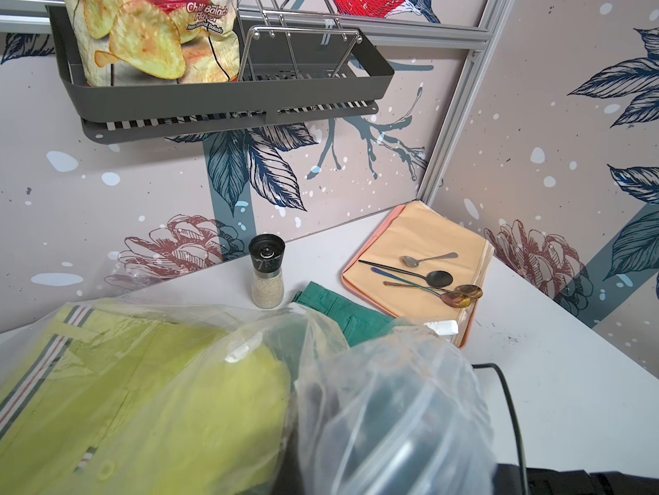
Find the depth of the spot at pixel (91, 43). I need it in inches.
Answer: About 9.5 in
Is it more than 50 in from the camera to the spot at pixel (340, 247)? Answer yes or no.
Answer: No
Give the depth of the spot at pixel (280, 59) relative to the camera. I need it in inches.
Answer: About 16.4 in
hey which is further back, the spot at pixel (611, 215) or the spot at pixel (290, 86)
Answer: The spot at pixel (611, 215)
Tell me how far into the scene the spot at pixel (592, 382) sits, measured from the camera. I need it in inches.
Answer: About 20.8 in
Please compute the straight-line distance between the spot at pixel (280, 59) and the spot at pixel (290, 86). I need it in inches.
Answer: About 4.8 in
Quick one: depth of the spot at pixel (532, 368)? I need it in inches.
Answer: About 20.9 in
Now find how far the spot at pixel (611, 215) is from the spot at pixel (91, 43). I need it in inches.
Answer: About 34.3 in
